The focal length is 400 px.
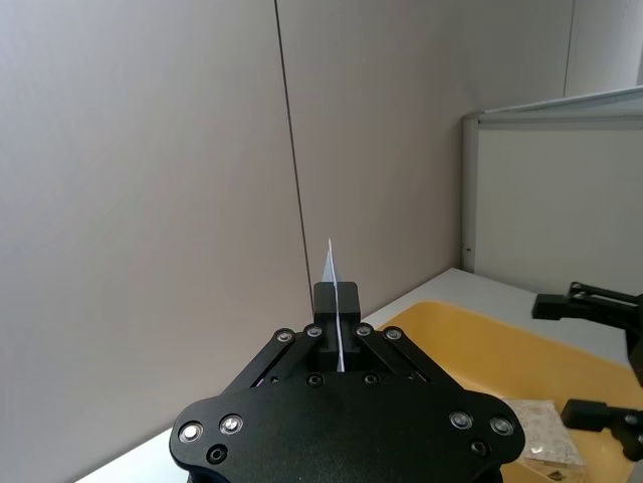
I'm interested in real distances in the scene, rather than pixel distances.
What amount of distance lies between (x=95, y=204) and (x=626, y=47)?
1.95 metres

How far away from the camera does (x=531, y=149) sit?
79.5 centimetres

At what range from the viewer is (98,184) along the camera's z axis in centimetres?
44.2

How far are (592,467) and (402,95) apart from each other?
639 millimetres

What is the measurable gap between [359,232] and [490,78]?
20.47 inches

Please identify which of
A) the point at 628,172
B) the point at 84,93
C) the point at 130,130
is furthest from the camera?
the point at 628,172

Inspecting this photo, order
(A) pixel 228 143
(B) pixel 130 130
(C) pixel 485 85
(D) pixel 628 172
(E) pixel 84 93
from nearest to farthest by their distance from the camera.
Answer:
(E) pixel 84 93
(B) pixel 130 130
(A) pixel 228 143
(D) pixel 628 172
(C) pixel 485 85

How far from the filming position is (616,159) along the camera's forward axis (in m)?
0.69

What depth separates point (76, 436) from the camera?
485 mm

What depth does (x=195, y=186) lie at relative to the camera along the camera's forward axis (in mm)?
523

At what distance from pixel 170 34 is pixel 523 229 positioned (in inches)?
30.59

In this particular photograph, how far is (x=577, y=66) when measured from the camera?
125.7 cm

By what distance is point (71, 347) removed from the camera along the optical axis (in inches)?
18.02

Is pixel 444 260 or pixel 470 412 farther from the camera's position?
pixel 444 260

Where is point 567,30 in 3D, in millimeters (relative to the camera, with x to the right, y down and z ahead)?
(718, -616, 1139)

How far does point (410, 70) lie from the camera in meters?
0.74

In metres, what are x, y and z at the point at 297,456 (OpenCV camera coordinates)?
(-0.006, 0.054, 0.099)

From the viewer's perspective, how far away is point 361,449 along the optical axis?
10.1 cm

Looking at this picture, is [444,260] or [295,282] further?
[444,260]

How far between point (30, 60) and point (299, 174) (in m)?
0.37

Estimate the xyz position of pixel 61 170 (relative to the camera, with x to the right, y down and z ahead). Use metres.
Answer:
(-0.274, -0.076, 0.414)

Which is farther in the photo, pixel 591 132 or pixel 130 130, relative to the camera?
pixel 591 132

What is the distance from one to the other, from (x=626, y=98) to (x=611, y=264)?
2.279 feet
